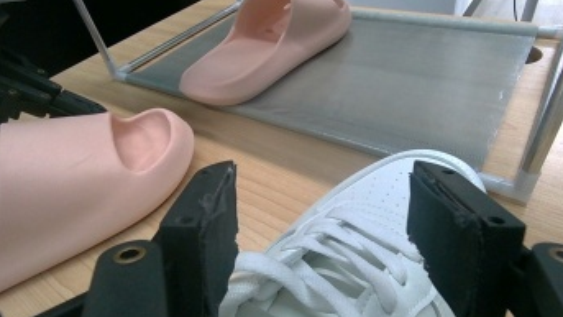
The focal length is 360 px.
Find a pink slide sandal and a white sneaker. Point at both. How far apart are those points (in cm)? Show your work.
Pink slide sandal: pixel (92, 169), depth ≈ 24.6 cm
White sneaker: pixel (334, 301), depth ≈ 11.4 cm
Difference across the image ≈ 15.7 cm
Depth difference = 24.6 - 11.4 = 13.2 cm
Distance = √(difference across the image² + depth difference²) = √(15.7² + 13.2²) = 20.5 cm
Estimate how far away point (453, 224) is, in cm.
7.8
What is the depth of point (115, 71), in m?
0.467
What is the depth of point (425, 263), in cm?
9.3
